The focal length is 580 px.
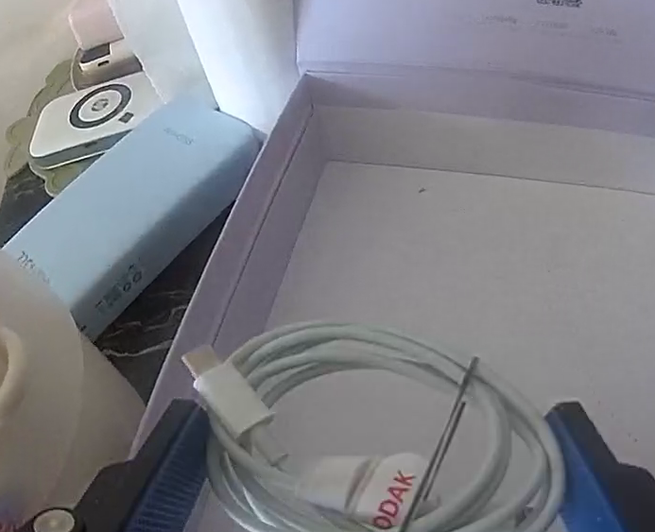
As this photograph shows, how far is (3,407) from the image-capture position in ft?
0.357

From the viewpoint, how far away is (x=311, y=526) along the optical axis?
0.319ft

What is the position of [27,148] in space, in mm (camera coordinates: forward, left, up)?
(343, 200, 75)

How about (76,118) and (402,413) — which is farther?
(76,118)

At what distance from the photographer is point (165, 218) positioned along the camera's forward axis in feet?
0.830

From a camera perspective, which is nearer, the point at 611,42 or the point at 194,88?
the point at 611,42

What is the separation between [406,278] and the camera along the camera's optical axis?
0.241 metres

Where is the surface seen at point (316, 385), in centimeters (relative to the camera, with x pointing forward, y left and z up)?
(21.8, 0.5, -4.5)

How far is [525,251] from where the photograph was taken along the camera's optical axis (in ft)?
0.787

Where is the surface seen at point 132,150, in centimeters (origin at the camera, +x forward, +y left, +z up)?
(28.1, 10.0, 5.8)

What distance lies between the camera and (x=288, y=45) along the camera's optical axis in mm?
243

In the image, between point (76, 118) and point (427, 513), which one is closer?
point (427, 513)

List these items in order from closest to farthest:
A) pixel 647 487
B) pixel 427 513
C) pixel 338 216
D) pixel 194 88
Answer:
pixel 647 487 < pixel 427 513 < pixel 338 216 < pixel 194 88

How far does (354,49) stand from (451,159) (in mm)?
69

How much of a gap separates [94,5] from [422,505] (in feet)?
1.172

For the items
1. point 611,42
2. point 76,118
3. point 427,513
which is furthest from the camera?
point 76,118

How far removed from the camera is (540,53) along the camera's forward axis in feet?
0.700

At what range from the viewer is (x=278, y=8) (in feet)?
0.748

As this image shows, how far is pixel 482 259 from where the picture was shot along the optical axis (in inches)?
9.49

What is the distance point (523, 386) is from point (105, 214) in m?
0.196

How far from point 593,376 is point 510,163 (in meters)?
0.108

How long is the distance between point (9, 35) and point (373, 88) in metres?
0.317

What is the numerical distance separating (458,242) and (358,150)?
6.9 cm
